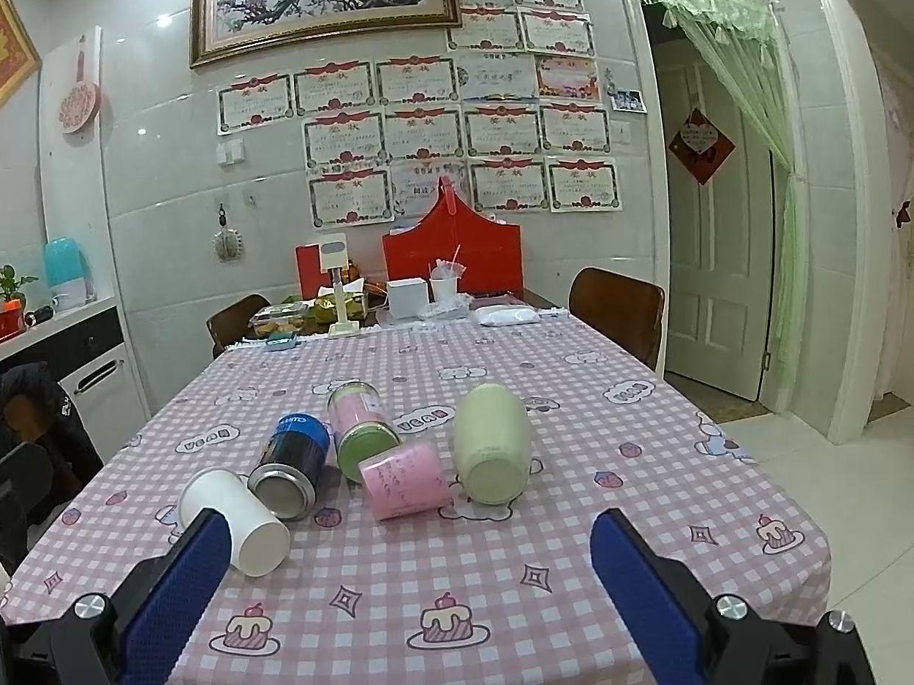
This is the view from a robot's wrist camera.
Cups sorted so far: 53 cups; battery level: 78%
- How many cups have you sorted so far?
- 53 cups
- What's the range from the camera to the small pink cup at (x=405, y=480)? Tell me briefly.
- 37.8 centimeters or so.
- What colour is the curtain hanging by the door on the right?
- The curtain is light green.
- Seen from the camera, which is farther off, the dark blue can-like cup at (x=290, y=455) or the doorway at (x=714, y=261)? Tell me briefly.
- the doorway
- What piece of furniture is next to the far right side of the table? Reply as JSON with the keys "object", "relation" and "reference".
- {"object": "brown chair", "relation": "next to", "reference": "table"}
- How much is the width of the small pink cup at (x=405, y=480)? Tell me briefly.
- Probably around 6.8 centimeters.
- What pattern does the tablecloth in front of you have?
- It has a checked pattern with cartoon pictures such as cakes and strawberries printed on it.
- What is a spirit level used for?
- A spirit level is used to check whether a surface is perfectly horizontal or vertical.
